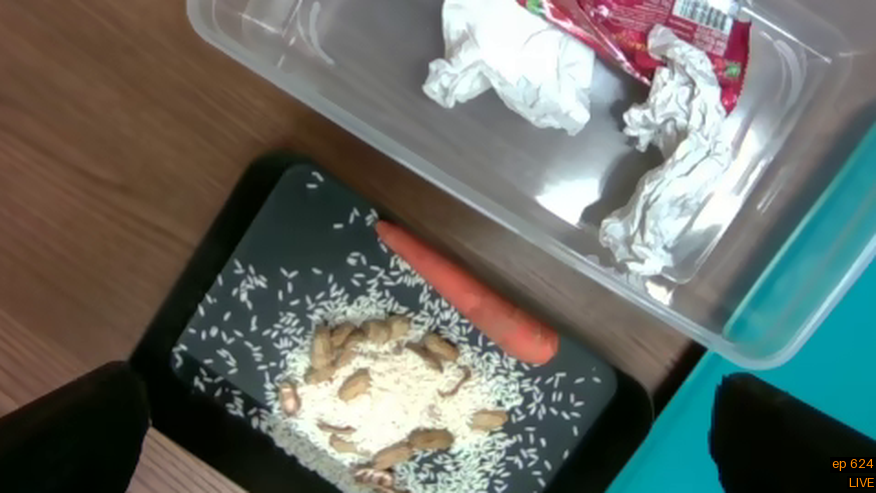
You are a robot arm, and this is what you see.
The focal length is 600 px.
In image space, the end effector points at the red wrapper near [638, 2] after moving up.
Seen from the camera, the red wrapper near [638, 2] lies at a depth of 31 cm.
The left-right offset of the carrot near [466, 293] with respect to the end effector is 2 cm to the right.
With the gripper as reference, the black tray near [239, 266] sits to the left.
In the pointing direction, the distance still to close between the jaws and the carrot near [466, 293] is 21 cm.
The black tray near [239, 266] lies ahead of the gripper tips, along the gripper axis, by 25 cm.
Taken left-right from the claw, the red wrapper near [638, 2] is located 11 cm to the right.
